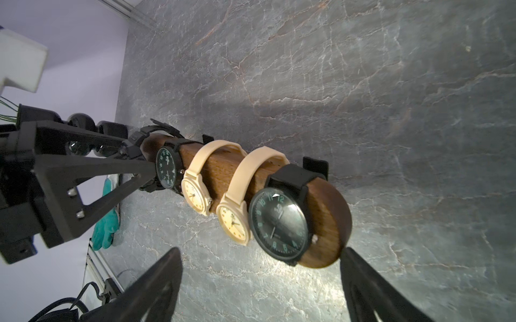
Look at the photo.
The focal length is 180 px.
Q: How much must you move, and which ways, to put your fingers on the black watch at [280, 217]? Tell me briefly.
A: Roughly 11mm right, 16mm up and 12mm forward.
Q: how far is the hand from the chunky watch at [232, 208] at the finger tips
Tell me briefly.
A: My estimate: 35mm.
